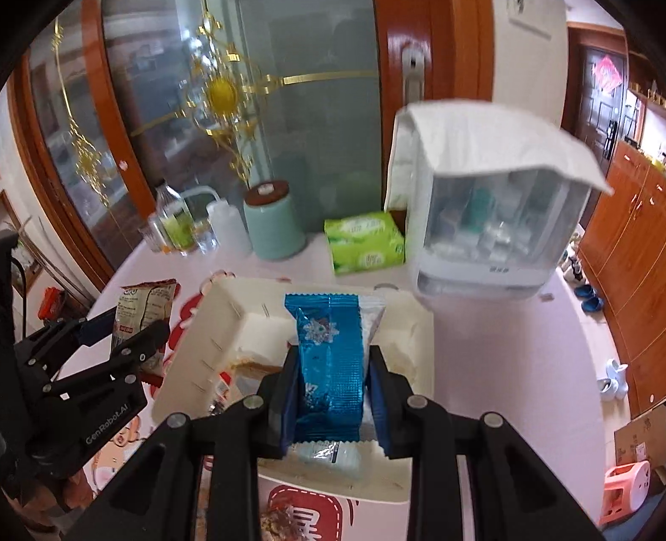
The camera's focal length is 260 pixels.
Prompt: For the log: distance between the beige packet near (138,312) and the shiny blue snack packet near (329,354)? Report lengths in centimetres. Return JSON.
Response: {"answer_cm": 15.2}

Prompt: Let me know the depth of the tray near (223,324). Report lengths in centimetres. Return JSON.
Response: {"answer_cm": 37.4}

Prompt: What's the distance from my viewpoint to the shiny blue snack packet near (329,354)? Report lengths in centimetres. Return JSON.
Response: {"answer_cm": 10.0}

